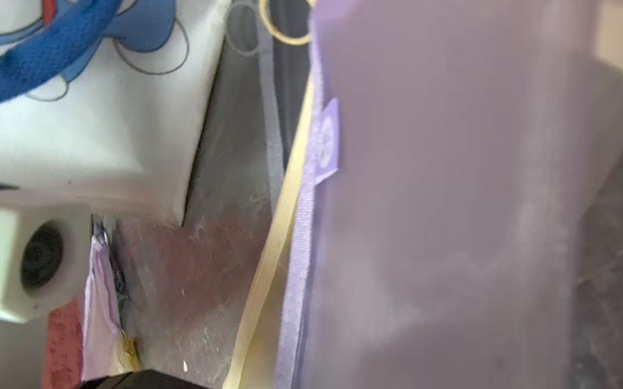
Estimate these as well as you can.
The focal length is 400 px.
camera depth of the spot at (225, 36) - 25.6 cm
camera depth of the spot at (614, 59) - 8.1 cm
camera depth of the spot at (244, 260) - 24.2 cm
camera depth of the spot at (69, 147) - 27.1 cm
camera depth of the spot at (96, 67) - 23.8 cm
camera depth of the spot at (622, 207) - 8.7 cm
